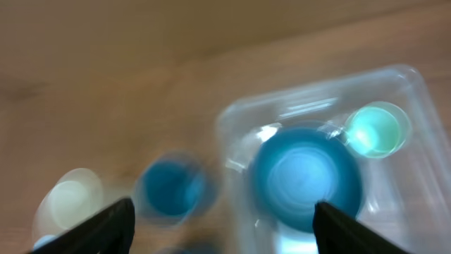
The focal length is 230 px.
Measure how far the container near 406,177 is from the gripper's fingertips.
44.1 centimeters.
left or right for the blue bowl near 306,173
Right.
